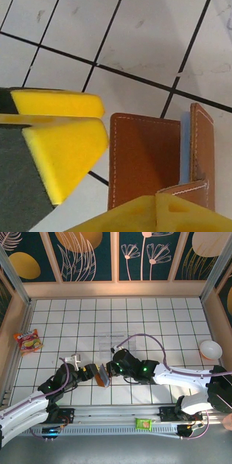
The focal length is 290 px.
Query: is point (54, 4) behind point (28, 104) depth-wise
Reply YES or NO.
Result: YES
Query: camera to point (192, 48) distance pls
Result: Depth: 24 centimeters.
Query: Check if point (230, 171) is closer to camera than point (188, 38). Reply YES or NO.
Result: YES
Query: I'd like the distance from the camera to point (51, 130).
Result: Roughly 12 centimeters.
